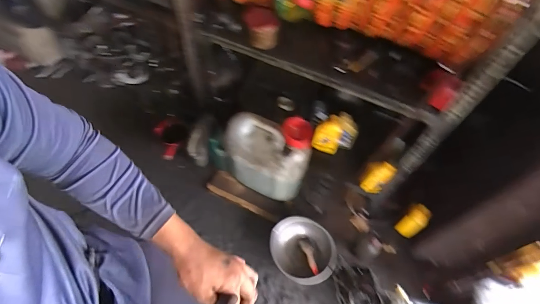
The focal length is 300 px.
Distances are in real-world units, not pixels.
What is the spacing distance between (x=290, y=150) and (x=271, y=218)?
1.390 ft

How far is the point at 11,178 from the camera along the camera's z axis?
0.221m

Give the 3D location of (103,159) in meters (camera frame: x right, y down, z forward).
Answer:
(-0.230, 0.010, 0.408)

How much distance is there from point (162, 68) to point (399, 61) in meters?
1.221

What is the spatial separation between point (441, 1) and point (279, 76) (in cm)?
92.1

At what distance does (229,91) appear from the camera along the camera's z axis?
157.7 cm

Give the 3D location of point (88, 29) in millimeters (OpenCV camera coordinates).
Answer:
(-987, -666, 1608)

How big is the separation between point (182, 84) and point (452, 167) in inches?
53.44

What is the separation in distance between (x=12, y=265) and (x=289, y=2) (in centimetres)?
93.0

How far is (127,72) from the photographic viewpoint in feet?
5.463

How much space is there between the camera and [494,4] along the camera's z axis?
0.698 metres

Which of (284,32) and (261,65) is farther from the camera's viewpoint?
(261,65)

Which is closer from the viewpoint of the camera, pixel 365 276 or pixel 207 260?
pixel 207 260

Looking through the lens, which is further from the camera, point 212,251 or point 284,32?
point 284,32

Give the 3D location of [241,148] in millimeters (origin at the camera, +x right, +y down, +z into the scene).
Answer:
(-122, -16, 1251)

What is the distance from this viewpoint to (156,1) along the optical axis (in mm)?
1135

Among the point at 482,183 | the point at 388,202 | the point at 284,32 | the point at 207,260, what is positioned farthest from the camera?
the point at 388,202

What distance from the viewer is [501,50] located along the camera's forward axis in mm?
732

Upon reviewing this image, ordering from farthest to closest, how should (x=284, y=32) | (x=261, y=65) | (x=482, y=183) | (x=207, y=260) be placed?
(x=261, y=65) → (x=284, y=32) → (x=482, y=183) → (x=207, y=260)

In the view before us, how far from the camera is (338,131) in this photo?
142.3 centimetres

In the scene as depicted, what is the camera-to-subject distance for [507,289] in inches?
46.72

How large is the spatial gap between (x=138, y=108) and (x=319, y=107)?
1.039m

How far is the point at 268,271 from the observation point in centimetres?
134.1
